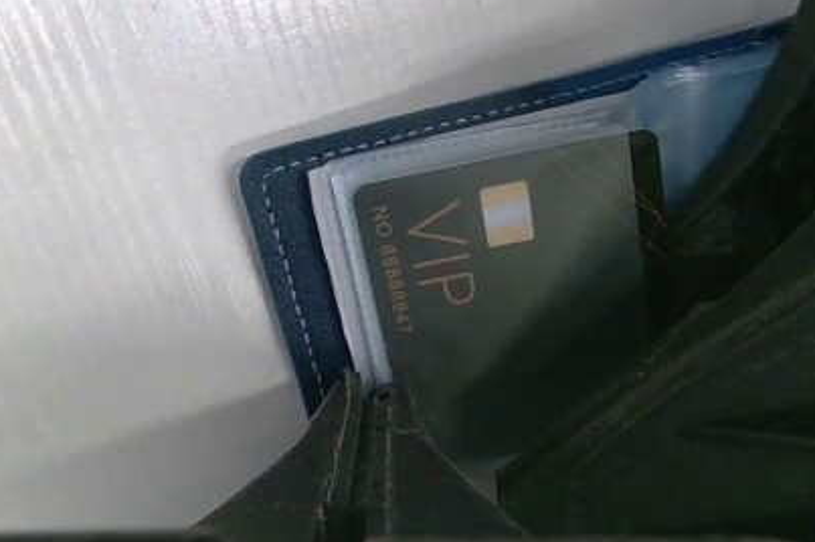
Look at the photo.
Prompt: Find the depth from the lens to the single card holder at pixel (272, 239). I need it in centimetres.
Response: 14.0

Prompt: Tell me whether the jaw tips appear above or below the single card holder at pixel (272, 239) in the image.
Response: below

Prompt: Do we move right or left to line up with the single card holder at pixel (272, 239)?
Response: left

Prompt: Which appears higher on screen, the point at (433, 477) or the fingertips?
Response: the fingertips

